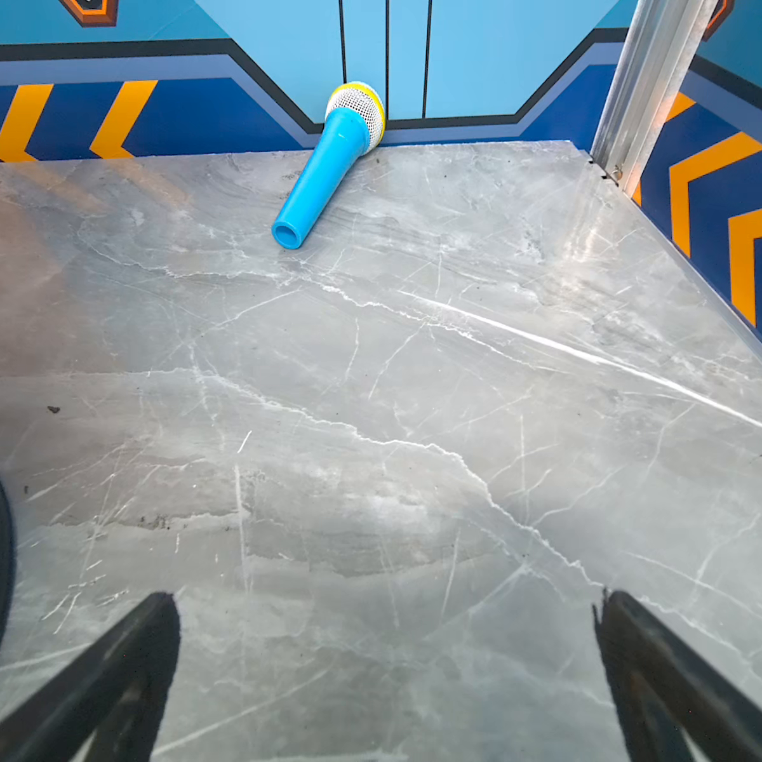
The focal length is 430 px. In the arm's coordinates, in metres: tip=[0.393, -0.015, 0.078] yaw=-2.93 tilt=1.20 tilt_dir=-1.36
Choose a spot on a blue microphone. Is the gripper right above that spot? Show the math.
Blue microphone: pixel (353, 131)
Going straight down, the gripper lands at: (383, 671)
Offset right in the picture ≈ -0.023 m
Offset up in the picture ≈ 0.337 m
Picture right, in the arm's axes = (cos(yaw), sin(yaw)) = (cos(-2.93), sin(-2.93)) = (-0.978, -0.210)
Picture up, in the arm's axes = (-sin(yaw), cos(yaw)) = (0.210, -0.978)
Move = offset right · picture right + offset up · picture up = -0.023 · (-0.978, -0.210) + 0.337 · (0.210, -0.978) = (0.093, -0.325) m
Goal = tip + move = (0.393, -0.015) + (0.093, -0.325) = (0.486, -0.340) m
Distance to move = √(0.093² + (-0.325)²) = 0.338 m
Lined up (within 0.02 m)? 0.338 ≥ 0.02, so no
